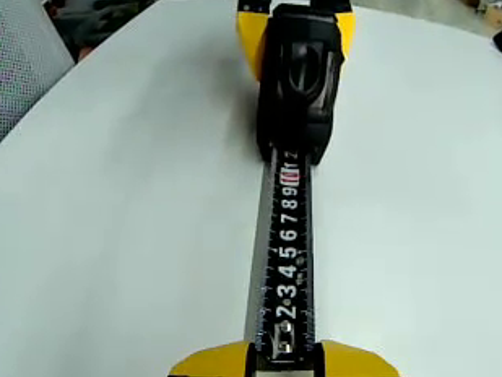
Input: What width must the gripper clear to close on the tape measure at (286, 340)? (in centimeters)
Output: 2.1 cm
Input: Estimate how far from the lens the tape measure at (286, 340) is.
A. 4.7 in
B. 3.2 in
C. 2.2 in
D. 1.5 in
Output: A. 4.7 in
